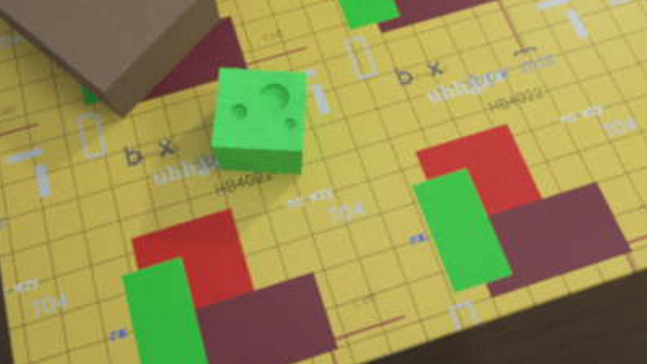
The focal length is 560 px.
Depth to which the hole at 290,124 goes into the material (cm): 0.5 centimeters
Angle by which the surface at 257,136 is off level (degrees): 0 deg
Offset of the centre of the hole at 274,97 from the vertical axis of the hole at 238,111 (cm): 3.3 centimeters
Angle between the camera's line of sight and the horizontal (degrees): 73 deg
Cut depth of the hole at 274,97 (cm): 0.7 centimeters
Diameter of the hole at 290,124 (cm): 1.1 centimeters
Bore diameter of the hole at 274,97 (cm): 2.7 centimeters
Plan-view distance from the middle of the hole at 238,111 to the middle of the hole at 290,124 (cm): 4.6 centimeters
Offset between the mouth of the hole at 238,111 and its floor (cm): 0.6 centimeters
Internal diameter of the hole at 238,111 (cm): 1.5 centimeters
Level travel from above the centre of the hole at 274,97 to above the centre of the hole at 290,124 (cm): 2.9 centimeters
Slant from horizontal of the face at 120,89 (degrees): 89 deg
